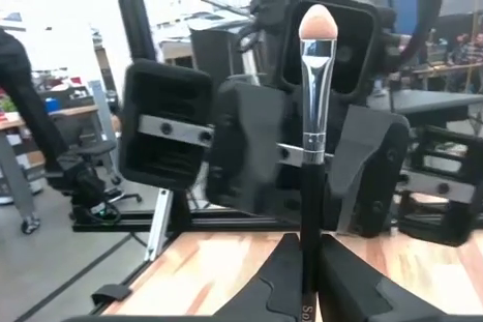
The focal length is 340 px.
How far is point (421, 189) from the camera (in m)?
0.168
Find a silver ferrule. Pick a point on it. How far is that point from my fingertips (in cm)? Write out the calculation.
Where the fingertips would meet: at (307, 247), depth ≈ 10.9 cm
Silver ferrule: at (318, 50), depth ≈ 8.3 cm
Ahead = object depth - fingertip depth = 8.3 - 10.9 = -2.6 cm
Right of the fingertips ≈ 0.0 cm
Down from the fingertips ≈ -5.3 cm
Straight-line distance = √(ahead² + right² + down²) = √((-2.6)² + 0.0² + (-5.3)²) = 5.9 cm
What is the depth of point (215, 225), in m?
0.671
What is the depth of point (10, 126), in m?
3.291
